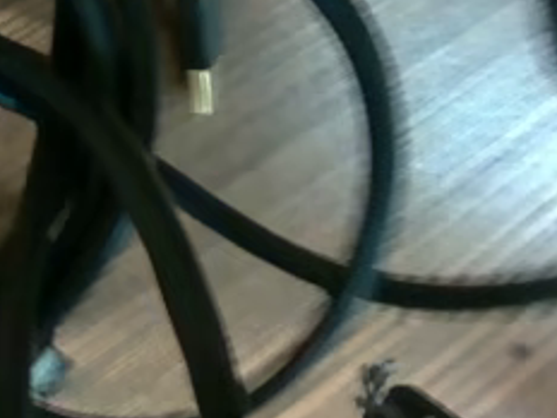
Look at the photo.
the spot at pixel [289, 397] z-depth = 0.224 meters
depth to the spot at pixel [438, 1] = 0.213 meters
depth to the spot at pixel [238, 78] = 0.189 meters
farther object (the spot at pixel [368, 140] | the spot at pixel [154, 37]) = the spot at pixel [368, 140]
